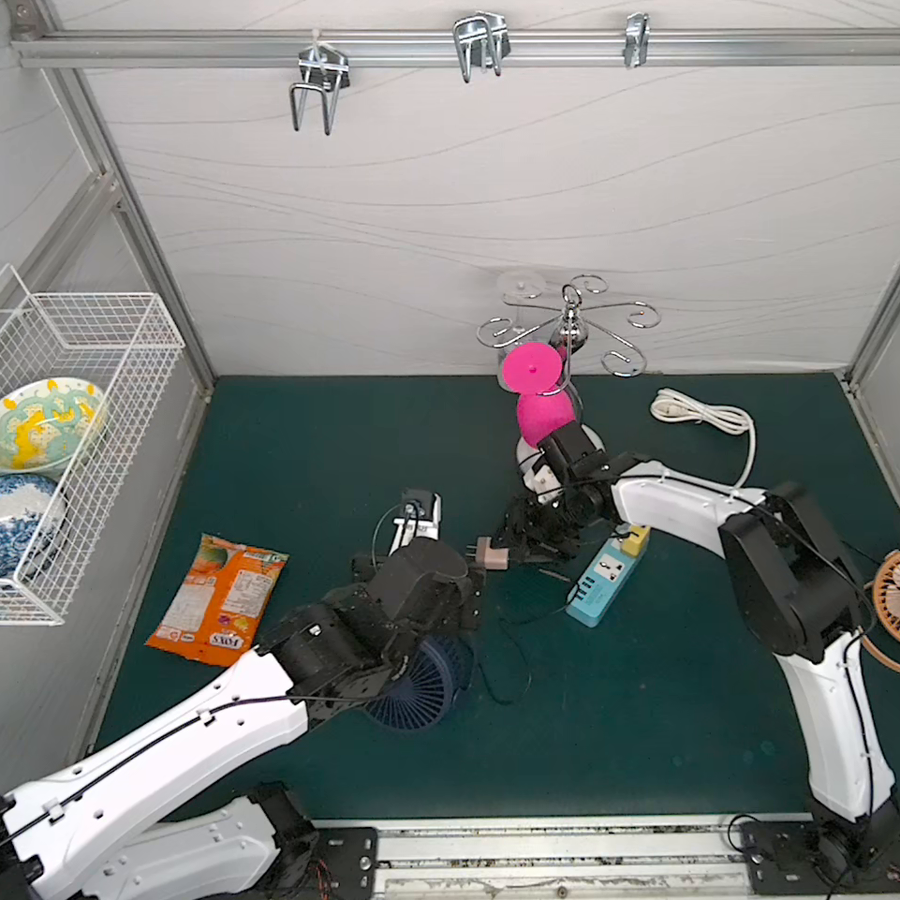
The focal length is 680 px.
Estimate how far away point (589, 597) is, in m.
0.931
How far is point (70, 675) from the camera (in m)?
0.882
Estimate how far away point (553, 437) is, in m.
0.856
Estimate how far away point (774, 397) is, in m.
1.223
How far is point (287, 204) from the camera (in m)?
1.014
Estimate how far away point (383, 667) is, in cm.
55.0
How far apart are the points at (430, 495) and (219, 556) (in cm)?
46.1
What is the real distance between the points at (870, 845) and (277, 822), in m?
0.559
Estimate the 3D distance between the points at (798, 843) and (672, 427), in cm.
61.3
